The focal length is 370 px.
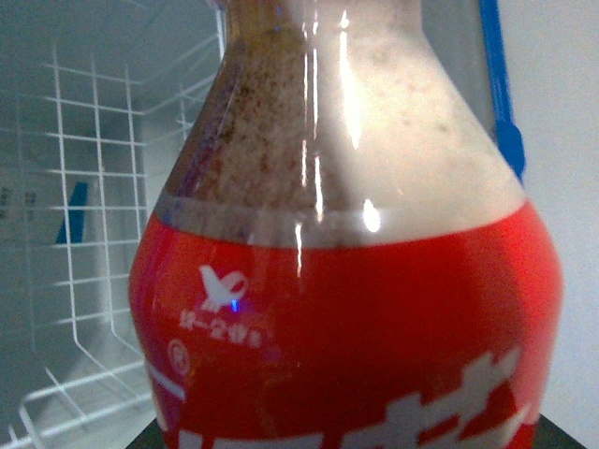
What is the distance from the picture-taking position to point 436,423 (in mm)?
90
